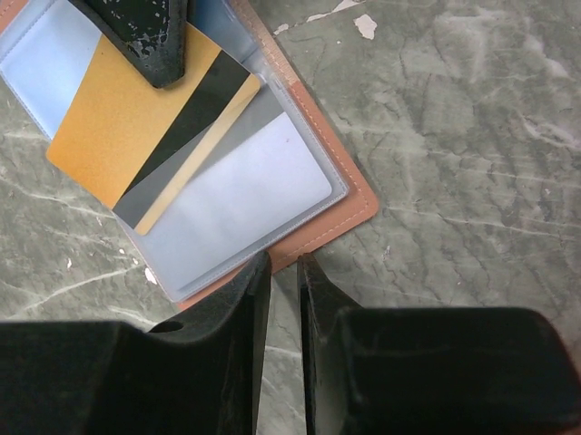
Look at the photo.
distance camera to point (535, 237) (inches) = 5.2
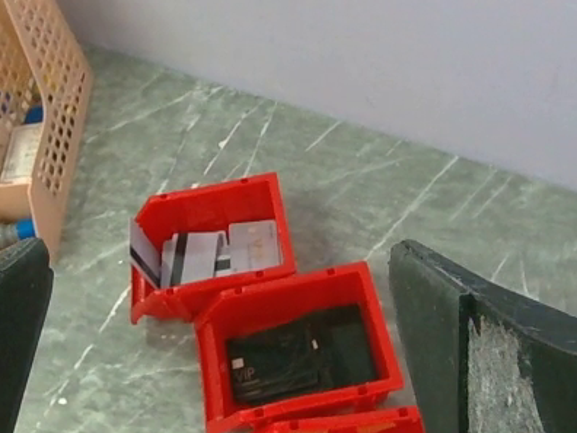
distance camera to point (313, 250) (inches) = 25.6
